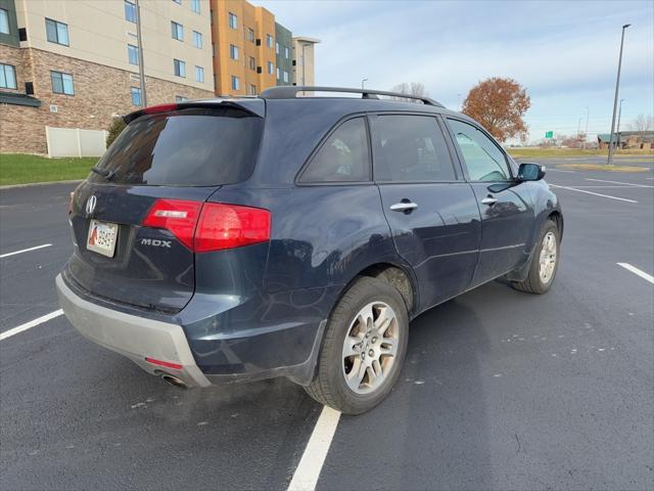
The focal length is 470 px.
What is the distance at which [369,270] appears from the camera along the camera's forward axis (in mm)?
2789

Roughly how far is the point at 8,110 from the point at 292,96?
30238mm

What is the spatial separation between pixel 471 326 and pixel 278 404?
1.94 m

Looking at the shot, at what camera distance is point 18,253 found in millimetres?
6871

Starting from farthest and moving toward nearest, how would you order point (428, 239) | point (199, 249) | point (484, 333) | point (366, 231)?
point (484, 333) → point (428, 239) → point (366, 231) → point (199, 249)

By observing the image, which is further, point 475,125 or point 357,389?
point 475,125

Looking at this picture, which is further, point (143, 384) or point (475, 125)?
point (475, 125)

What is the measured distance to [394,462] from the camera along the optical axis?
92.6 inches

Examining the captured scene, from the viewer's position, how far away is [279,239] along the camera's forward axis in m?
2.23

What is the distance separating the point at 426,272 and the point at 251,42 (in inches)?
2211

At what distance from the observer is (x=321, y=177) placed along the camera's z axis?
99.3 inches

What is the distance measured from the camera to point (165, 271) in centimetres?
227

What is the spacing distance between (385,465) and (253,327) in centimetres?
95

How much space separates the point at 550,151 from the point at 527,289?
73.5 metres

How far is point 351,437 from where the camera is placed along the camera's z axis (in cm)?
257

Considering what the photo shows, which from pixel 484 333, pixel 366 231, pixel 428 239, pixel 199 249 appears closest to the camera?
pixel 199 249

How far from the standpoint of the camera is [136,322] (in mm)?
2246

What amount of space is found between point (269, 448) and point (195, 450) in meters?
0.38

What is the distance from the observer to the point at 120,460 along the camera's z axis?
239 centimetres

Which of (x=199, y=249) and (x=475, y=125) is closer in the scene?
(x=199, y=249)

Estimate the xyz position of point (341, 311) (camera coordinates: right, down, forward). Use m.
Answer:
(0.08, 0.35, 2.54)

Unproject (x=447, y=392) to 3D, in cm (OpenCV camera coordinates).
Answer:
(76, 92, 299)

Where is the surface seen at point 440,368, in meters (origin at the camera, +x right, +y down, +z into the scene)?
(0.79, 0.86, 3.30)
